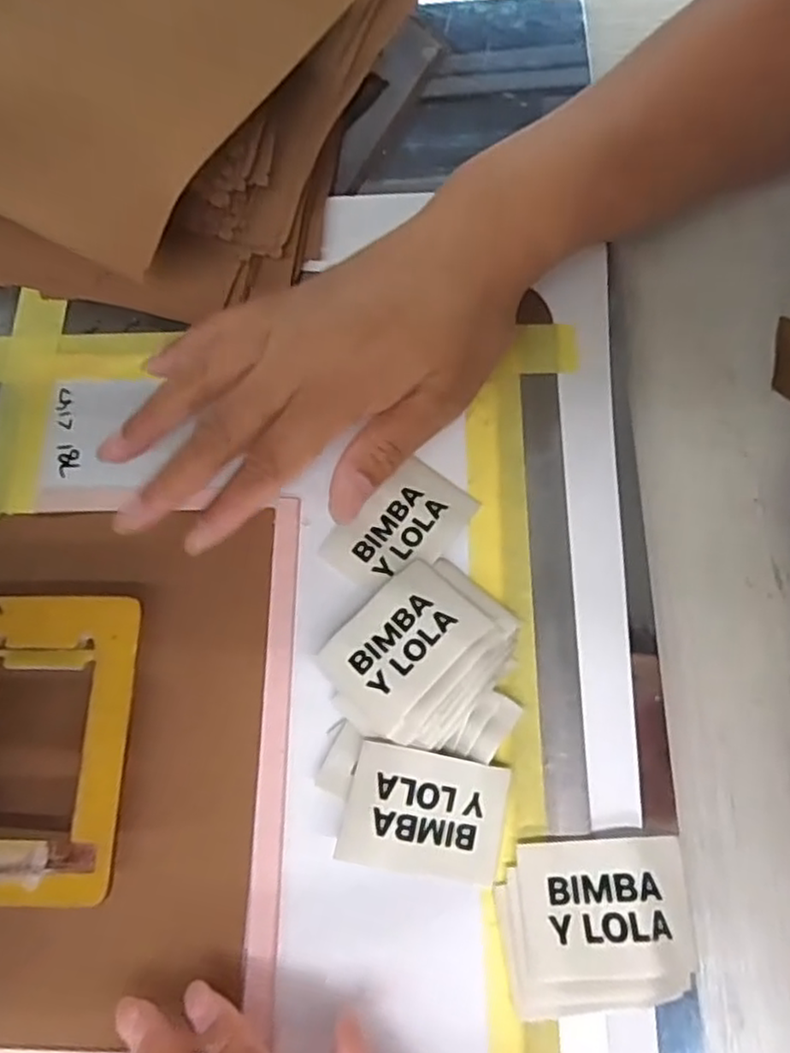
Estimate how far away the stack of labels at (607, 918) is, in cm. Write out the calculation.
Edge pixels: (499, 928), (692, 928)
Actual size ~ 6.5 cm
Size in the image = 692 - 499 = 193 px
Focal length ~ 690 px
Depth = focal length * actual size / size in the image = 690 * 6.5 / 193 = 23.2 cm
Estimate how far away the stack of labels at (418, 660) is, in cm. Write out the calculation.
Edge pixels: (317, 659), (511, 658)
Actual size ~ 7.2 cm
Size in the image = sqrt((511 - 317)**2 + (659 - 658)**2) = 194 px
Depth = focal length * actual size / size in the image = 690 * 7.2 / 194 = 25.6 cm
